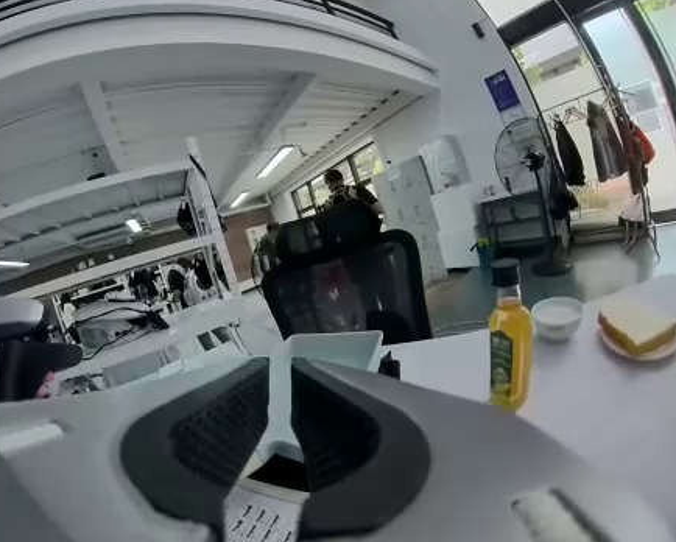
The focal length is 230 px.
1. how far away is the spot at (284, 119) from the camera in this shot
approximately 2.47 m
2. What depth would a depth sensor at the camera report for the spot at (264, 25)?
approximately 1.13 m
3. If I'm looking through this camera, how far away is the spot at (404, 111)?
approximately 3.31 m
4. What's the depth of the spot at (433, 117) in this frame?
approximately 3.07 m
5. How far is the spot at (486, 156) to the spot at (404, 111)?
approximately 1.45 m
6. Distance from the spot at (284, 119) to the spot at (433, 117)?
approximately 2.22 m
